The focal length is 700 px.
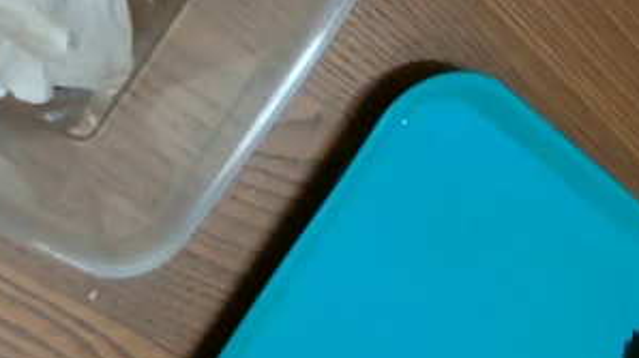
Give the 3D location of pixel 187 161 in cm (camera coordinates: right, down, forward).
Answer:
(-3.7, -0.5, 19.6)

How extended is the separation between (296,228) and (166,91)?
8.6cm

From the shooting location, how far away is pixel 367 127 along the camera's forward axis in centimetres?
31.5

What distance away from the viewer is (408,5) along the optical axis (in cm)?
30.6

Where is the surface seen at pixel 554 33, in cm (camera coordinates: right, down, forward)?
(11.6, -7.3, 34.5)

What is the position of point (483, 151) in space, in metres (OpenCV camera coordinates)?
(0.079, -0.014, 0.342)

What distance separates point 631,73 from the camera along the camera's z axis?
373 mm

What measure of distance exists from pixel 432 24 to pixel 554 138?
8.5cm

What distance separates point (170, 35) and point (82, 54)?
0.040 m

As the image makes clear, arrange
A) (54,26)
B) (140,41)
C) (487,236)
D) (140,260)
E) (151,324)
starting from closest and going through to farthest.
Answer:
(140,260), (54,26), (140,41), (151,324), (487,236)

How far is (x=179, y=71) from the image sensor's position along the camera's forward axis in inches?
10.71

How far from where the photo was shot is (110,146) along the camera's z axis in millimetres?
269

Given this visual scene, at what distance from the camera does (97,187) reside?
0.272 metres

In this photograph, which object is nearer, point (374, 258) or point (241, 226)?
point (241, 226)

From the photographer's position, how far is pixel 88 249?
17.4cm

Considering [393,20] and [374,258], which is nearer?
[393,20]

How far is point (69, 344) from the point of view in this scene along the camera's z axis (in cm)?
28.5

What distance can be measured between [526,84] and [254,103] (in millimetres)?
203

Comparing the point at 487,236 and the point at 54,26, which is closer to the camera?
the point at 54,26

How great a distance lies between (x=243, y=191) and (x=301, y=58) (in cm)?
12.4

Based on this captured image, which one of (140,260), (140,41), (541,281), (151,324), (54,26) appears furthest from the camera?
(541,281)

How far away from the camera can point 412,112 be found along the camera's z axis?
0.318m

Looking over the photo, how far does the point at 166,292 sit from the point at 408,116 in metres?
0.131
